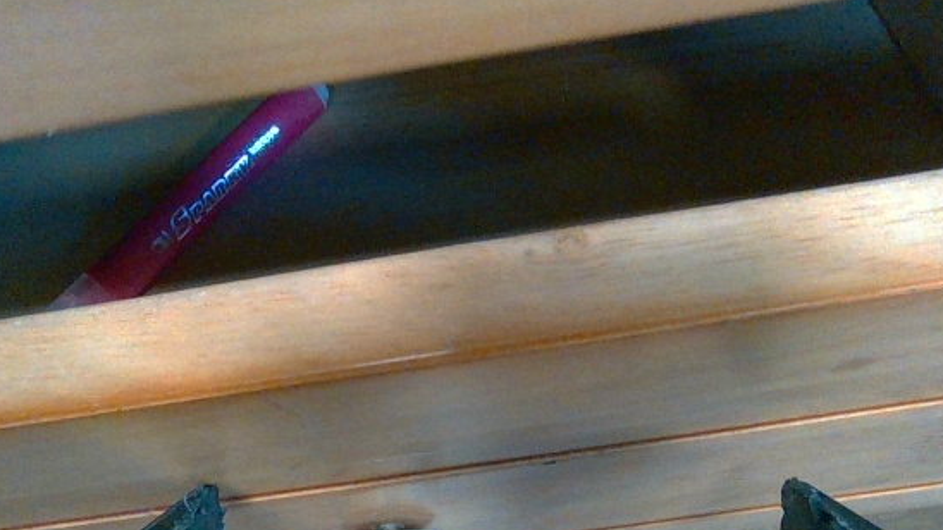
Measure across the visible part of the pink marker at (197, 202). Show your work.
Physical span ~ 1.4 cm
Edges: (180, 185), (212, 218)
Apparent span = sqrt((212 - 180)**2 + (218 - 185)**2) = 46 px
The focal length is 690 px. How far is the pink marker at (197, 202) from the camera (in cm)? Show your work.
Depth = focal length * physical span / apparent span = 690 * 1.4 / 46 = 21.0 cm
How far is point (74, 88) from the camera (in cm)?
7.7
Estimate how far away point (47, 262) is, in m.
0.22
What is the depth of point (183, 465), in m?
0.09
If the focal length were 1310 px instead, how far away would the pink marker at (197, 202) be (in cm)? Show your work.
Depth = focal length * physical span / apparent span = 1310 * 1.4 / 46 = 39.9 cm
